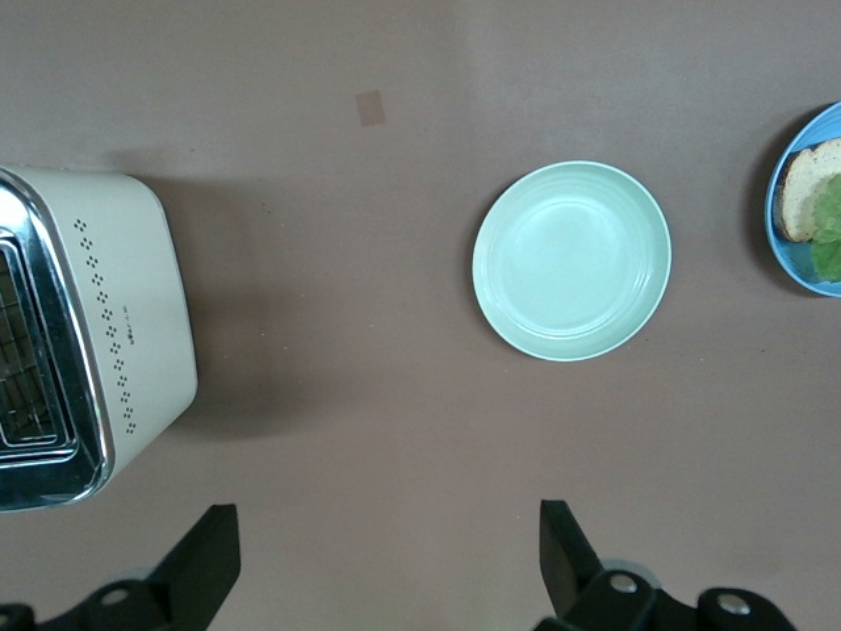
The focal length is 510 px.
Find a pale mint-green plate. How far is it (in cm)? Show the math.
Pixel: (573, 246)
Opposite edges: (572, 162), (572, 360)
Span in pixels = 360 - 162 = 198 px
Real span: about 20.0 cm
Distance = focal length * real span / span in pixels = 510 * 20.0 / 198 = 51.5 cm
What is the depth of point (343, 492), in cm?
58.3
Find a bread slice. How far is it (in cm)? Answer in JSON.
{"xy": [807, 171], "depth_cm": 49.7}
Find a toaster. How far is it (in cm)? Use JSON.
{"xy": [97, 360], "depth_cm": 36.3}
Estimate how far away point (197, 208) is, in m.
0.501
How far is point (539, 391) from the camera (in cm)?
56.0
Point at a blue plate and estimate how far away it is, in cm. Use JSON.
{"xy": [795, 266], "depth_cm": 52.0}
